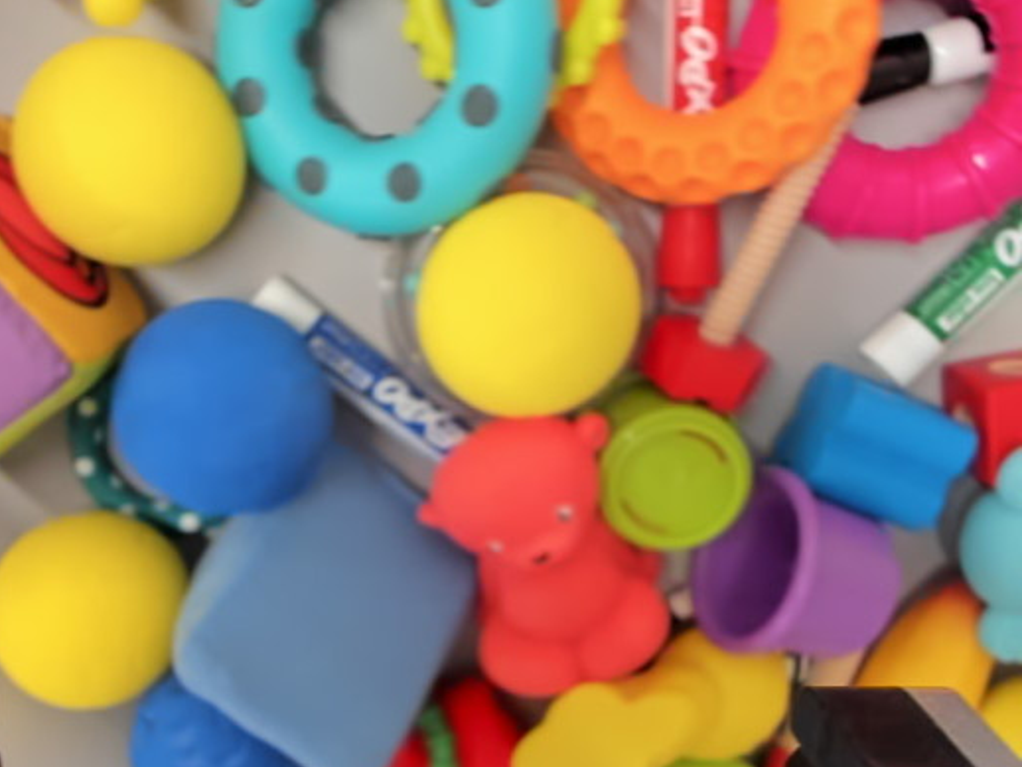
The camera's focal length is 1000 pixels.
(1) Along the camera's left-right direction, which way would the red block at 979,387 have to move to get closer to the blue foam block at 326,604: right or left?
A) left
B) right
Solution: A
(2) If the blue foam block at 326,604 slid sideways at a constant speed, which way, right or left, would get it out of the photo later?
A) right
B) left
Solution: A
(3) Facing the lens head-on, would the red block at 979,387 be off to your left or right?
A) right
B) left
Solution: B
